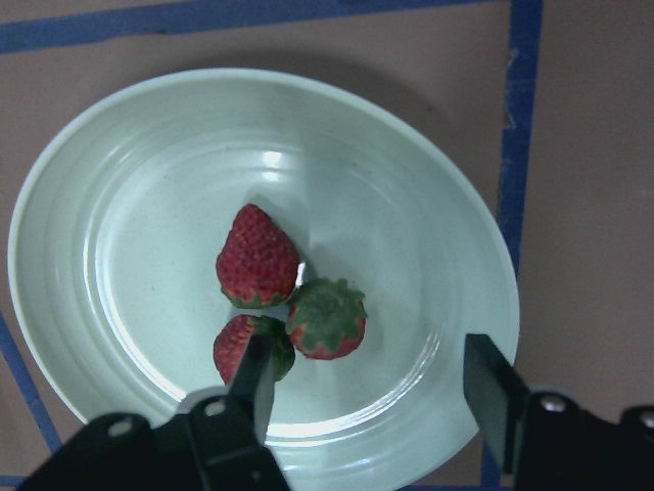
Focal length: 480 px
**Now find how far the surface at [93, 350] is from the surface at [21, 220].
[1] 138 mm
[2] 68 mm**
[2]

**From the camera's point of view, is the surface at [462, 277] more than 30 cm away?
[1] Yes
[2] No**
[2]

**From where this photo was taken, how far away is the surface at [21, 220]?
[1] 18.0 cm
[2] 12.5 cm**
[1]

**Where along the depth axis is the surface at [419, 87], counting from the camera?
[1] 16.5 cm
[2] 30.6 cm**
[1]

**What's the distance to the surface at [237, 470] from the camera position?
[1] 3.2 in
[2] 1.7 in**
[1]

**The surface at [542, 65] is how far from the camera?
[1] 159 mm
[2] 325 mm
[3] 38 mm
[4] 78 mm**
[1]

